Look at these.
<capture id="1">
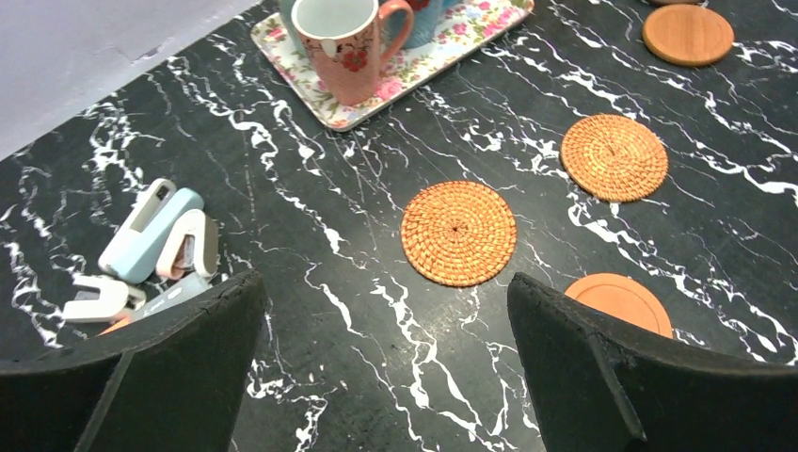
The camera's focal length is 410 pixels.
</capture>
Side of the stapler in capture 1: left.
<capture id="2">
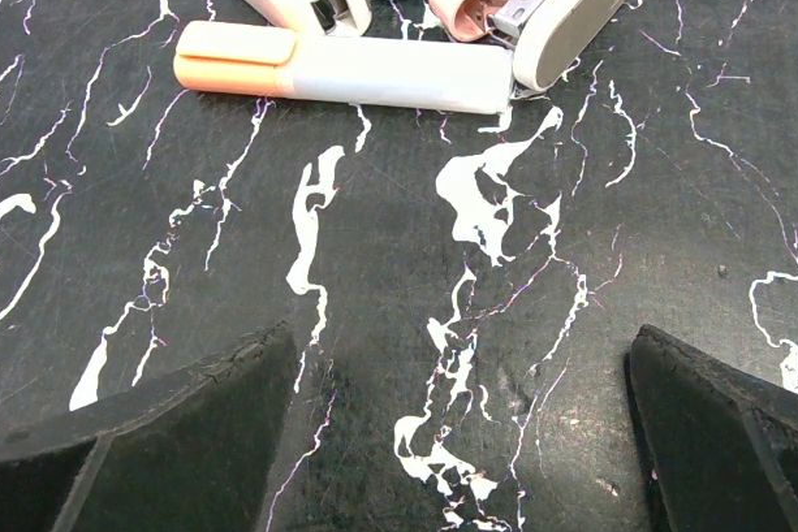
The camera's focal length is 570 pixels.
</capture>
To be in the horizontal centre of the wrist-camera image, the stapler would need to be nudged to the left.
